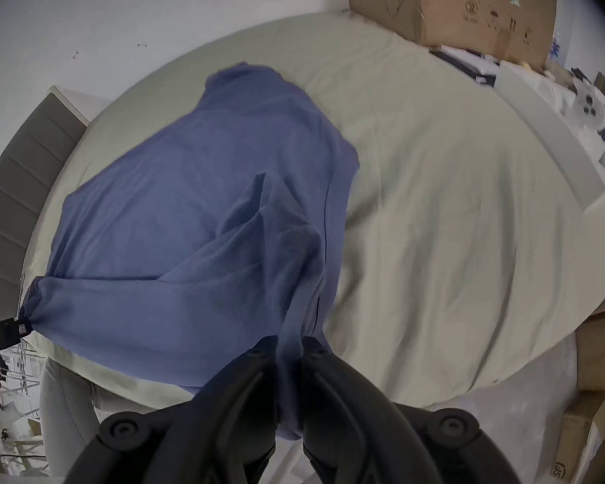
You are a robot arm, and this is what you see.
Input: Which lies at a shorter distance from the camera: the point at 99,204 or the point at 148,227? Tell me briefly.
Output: The point at 148,227.
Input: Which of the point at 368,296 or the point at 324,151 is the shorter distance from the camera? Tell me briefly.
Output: Going with the point at 368,296.
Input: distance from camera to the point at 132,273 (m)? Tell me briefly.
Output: Roughly 0.211 m from the viewpoint.
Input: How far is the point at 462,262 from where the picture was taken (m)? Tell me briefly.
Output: Close to 0.153 m.
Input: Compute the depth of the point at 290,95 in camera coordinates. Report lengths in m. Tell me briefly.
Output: Close to 0.279 m.
